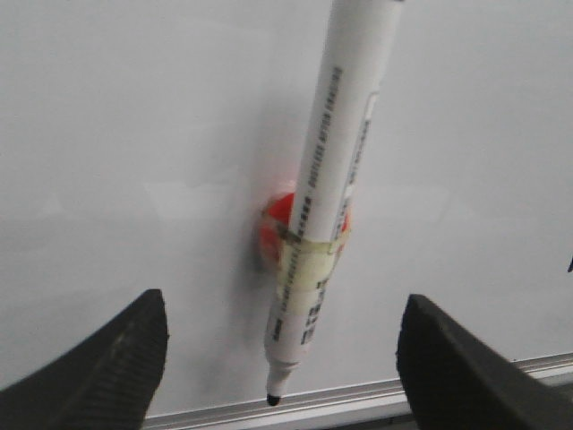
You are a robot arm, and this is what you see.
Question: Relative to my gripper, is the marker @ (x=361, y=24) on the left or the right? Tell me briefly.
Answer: Right, judging by the image.

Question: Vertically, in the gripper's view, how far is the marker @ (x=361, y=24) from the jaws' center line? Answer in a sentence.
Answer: Move 73 millimeters up.

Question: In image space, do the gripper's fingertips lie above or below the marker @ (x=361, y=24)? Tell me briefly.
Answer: In the photo, the gripper's fingertips are below the marker @ (x=361, y=24).

